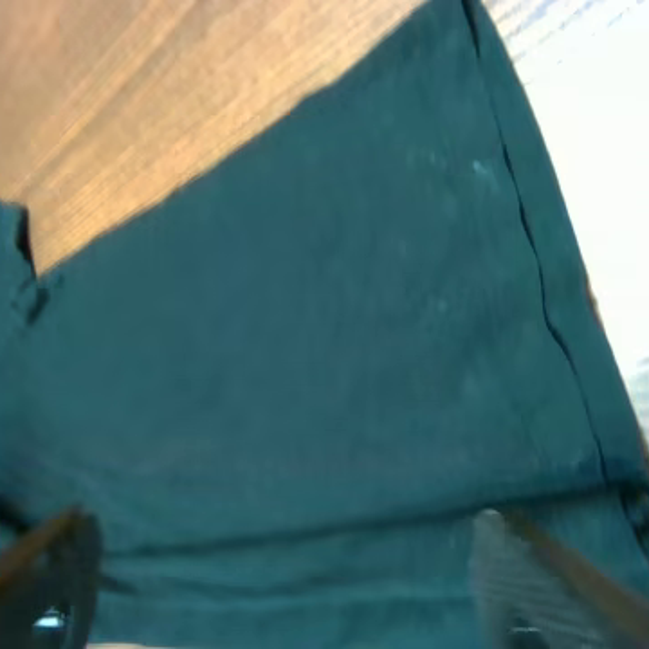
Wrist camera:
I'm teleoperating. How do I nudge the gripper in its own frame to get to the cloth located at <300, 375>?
right 0.6 centimetres, down 8.1 centimetres and forward 19.5 centimetres
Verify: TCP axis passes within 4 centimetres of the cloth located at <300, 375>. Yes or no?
no
